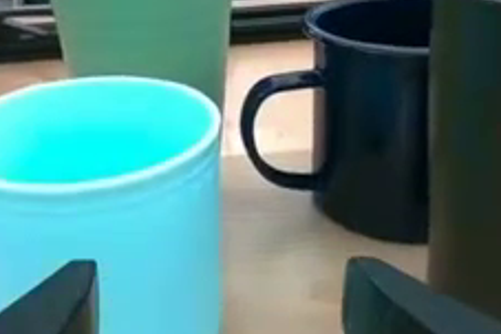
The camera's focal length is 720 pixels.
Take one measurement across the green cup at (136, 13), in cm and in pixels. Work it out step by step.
Real span ≈ 7.4 cm
Endpoints: (54, 7), (228, 20)
Span in pixels = √((228 - 54)² + (20 - 7)²) = 174 px
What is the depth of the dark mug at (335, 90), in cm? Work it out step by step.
Real span ≈ 10.5 cm
Endpoints: (333, 221), (337, 2)
Span in pixels = √((337 - 333)² + (221 - 2)²) = 219 px
Depth = focal length · real span / span in pixels = 720 · 10.5 / 219 = 34.5 cm
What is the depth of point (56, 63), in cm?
72.7
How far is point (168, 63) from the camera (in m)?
0.298
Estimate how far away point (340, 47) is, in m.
0.285
